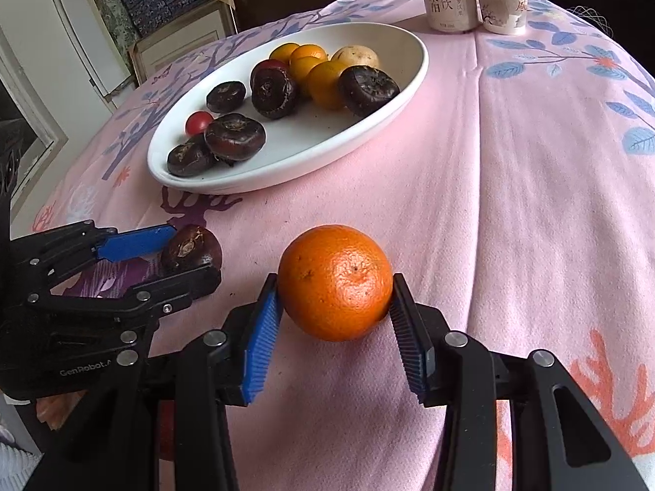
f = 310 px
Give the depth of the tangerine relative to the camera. ~10.0 cm.
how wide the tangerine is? ~4.2 cm.
